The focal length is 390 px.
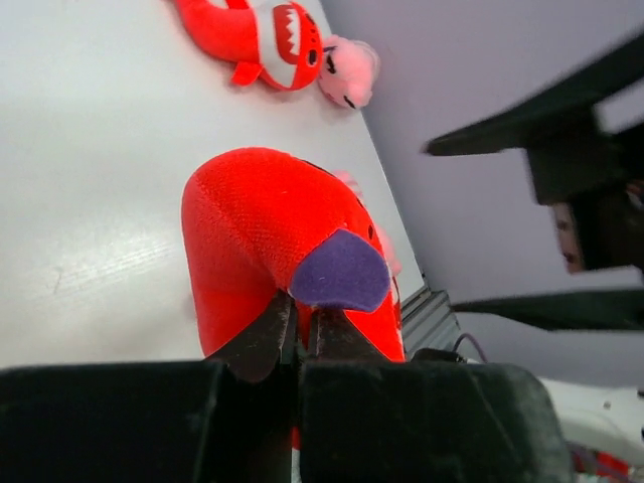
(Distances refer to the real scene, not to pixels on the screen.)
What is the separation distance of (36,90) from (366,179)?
495 mm

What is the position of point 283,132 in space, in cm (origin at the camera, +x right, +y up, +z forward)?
(-6.3, 17.4, 59.6)

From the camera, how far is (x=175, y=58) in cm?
49.1

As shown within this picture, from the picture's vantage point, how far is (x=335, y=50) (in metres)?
0.609

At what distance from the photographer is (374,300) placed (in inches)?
4.31

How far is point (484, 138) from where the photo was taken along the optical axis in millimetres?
212

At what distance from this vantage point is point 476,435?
0.100 feet

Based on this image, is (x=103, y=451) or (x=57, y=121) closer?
(x=103, y=451)

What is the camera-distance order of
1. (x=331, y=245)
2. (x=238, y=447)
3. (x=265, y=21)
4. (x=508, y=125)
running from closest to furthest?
(x=238, y=447), (x=331, y=245), (x=508, y=125), (x=265, y=21)

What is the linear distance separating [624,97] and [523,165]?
15.8 centimetres

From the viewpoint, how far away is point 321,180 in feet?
0.457

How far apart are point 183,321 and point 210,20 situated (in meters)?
0.374

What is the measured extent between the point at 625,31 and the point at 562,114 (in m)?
0.492

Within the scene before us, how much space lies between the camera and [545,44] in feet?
1.930

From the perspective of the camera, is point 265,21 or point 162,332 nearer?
point 162,332

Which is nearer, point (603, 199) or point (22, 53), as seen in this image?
point (603, 199)

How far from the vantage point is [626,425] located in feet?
1.267

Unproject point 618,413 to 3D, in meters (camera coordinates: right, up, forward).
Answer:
(0.299, -0.169, 0.397)

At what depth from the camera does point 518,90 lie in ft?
2.065

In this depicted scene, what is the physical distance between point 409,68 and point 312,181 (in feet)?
2.255

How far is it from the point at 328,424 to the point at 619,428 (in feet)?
1.601

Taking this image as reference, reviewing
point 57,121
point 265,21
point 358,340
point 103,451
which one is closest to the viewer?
point 103,451

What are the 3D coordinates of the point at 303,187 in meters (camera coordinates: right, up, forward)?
(-0.007, 0.020, 0.133)
